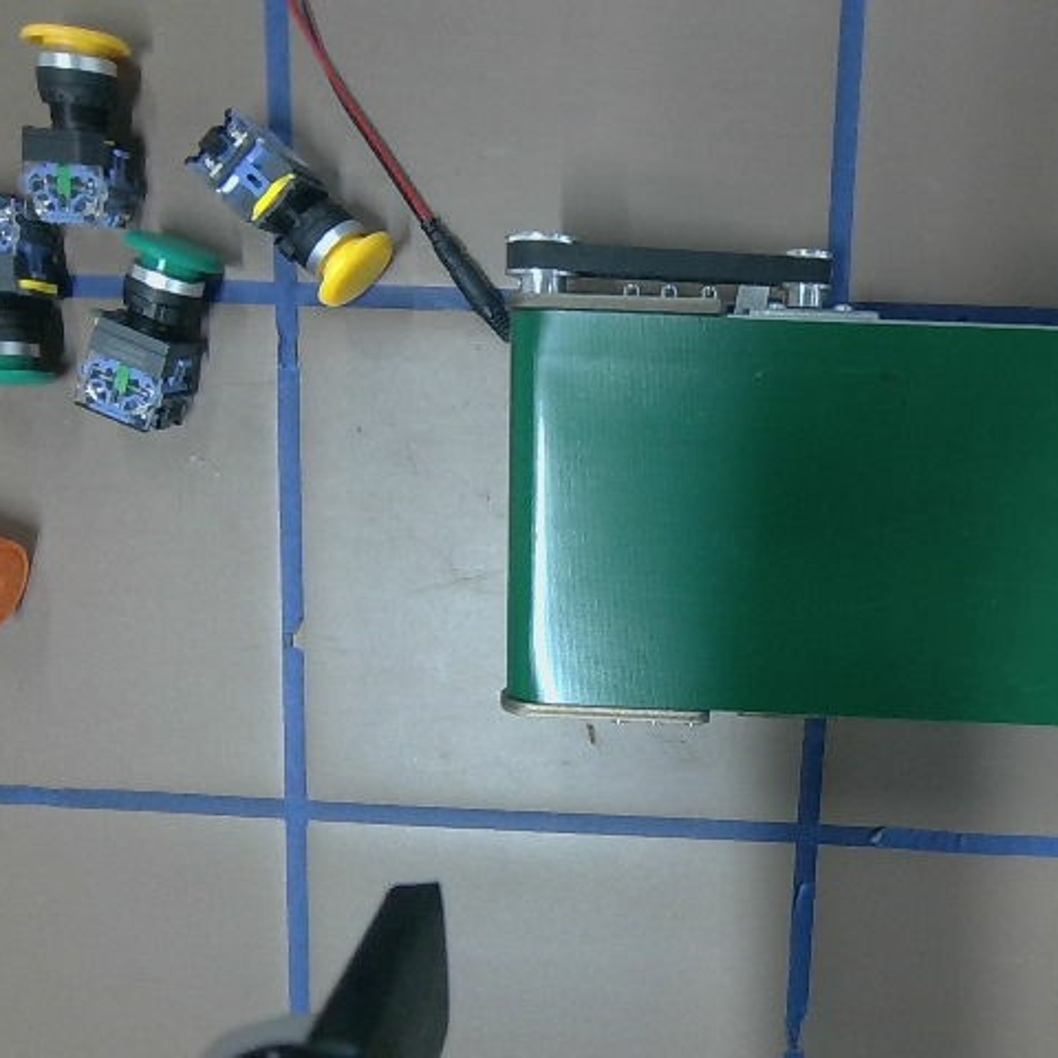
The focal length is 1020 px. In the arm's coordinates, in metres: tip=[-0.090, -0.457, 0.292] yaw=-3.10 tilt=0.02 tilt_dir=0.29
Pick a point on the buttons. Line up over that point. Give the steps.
Buttons: pixel (146, 331)
Where the gripper would land: (720, 614)
Error right in the image ≈ -0.233 m
Error up in the image ≈ 0.114 m
Image right, in the arm's axes = (cos(yaw), sin(yaw)) = (cos(-3.10), sin(-3.10)) = (-0.999, -0.042)
Image up, in the arm's axes = (-sin(yaw), cos(yaw)) = (0.042, -0.999)
Move = error right · image right + error up · image up = -0.233 · (-0.999, -0.042) + 0.114 · (0.042, -0.999) = (0.238, -0.104) m
Goal = tip + move = (-0.090, -0.457) + (0.238, -0.104) = (0.148, -0.561) m
Length of the move = √(0.238² + (-0.104)²) = 0.260 m
Lined up already (within 0.02 m)? 0.260 ≥ 0.02, so no
